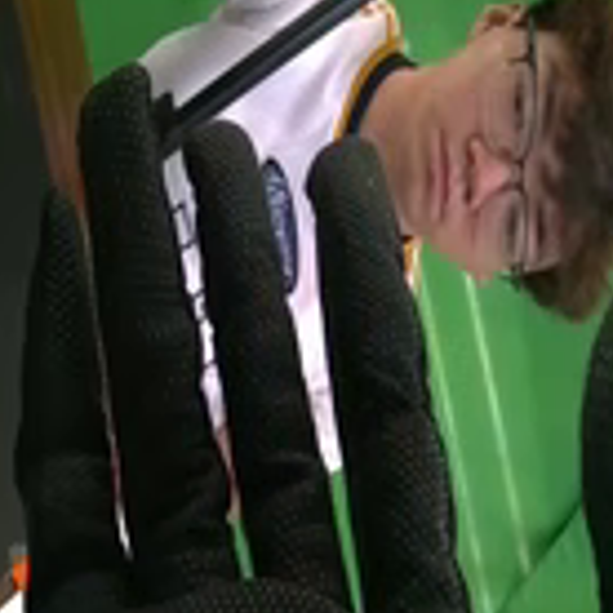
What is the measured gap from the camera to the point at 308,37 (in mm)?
533

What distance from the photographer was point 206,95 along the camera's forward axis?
1.749 ft

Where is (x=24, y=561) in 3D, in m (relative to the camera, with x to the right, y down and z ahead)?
(-0.159, 0.081, 0.263)

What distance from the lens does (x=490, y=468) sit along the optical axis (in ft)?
4.861

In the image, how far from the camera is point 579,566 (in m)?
1.483

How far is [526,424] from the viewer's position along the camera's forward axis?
4.869 feet

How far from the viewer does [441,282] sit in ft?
4.977

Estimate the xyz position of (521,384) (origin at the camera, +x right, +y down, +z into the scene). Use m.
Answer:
(0.610, 0.128, 1.488)

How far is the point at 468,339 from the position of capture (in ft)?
4.929

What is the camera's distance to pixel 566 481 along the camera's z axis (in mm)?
1475

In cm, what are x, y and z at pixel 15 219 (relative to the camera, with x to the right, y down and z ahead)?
(-19.7, -3.4, 32.5)

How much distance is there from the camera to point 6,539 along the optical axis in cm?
25.4
